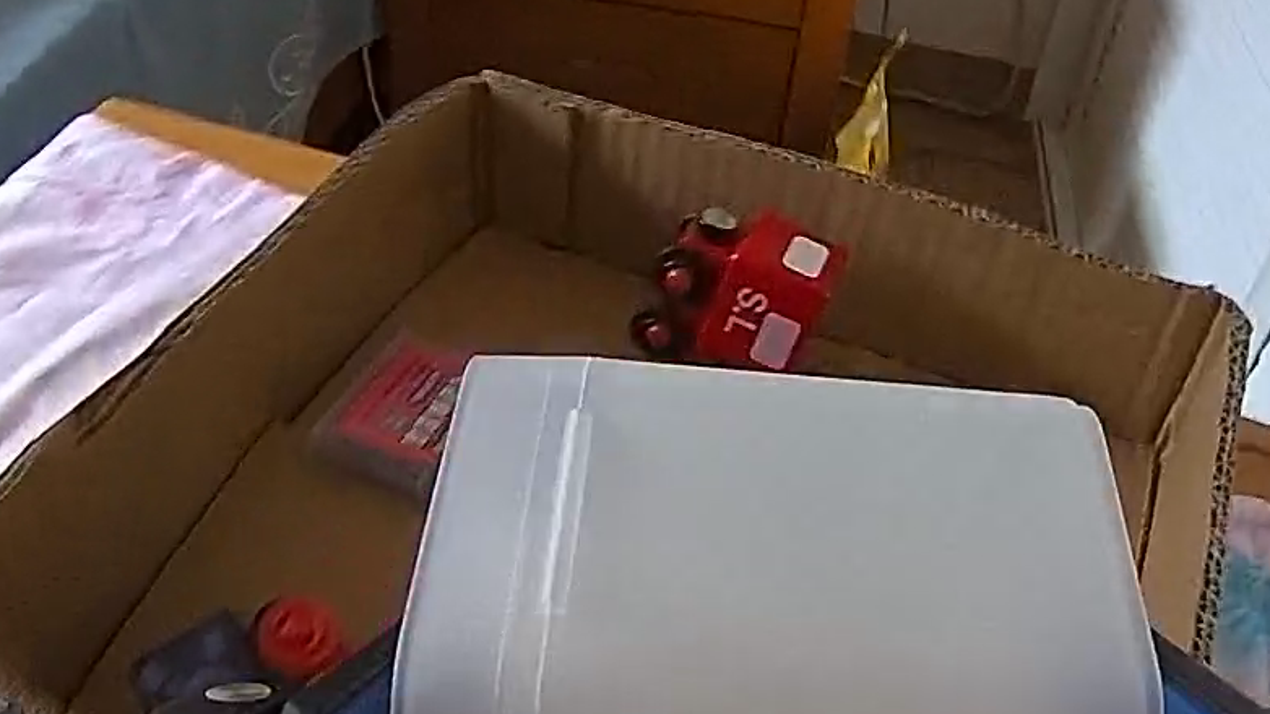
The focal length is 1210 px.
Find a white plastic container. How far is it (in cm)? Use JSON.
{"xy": [780, 607], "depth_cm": 11.5}
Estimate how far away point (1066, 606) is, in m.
0.117
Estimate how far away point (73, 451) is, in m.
0.244
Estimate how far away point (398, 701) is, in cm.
10.9
